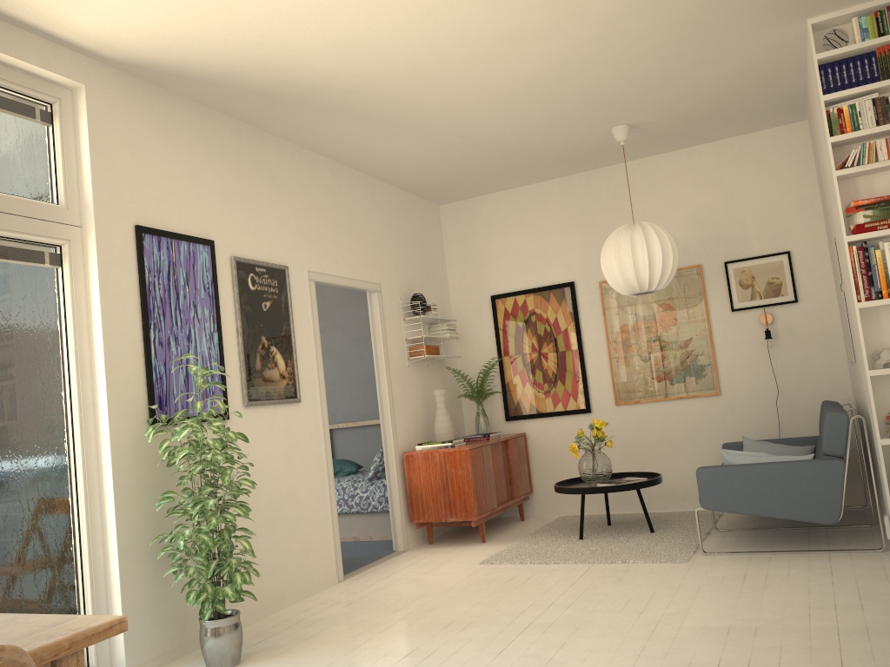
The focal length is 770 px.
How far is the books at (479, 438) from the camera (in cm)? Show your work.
Edges: (463, 439), (501, 435)
Real span ≈ 31.8 cm
Span in pixels = √((501 − 463)² + (439 − 435)²) = 38 px
Depth = focal length × real span ÷ span in pixels = 770 × 31.8 ÷ 38 = 644.4 cm
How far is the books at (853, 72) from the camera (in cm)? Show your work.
Edges: (850, 56), (854, 87)
Real span ≈ 16.9 cm
Span in pixels = √((854 − 850)² + (87 − 56)²) = 31 px
Depth = focal length × real span ÷ span in pixels = 770 × 16.9 ÷ 31 = 419.8 cm
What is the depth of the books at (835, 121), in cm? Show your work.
Edges: (832, 106), (837, 135)
Real span ≈ 15.9 cm
Span in pixels = √((837 − 832)² + (135 − 106)²) = 29 px
Depth = focal length × real span ÷ span in pixels = 770 × 15.9 ÷ 29 = 422.2 cm
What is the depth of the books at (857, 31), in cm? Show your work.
Edges: (854, 17), (858, 43)
Real span ≈ 14.3 cm
Span in pixels = √((858 − 854)² + (43 − 17)²) = 26 px
Depth = focal length × real span ÷ span in pixels = 770 × 14.3 ÷ 26 = 423.5 cm
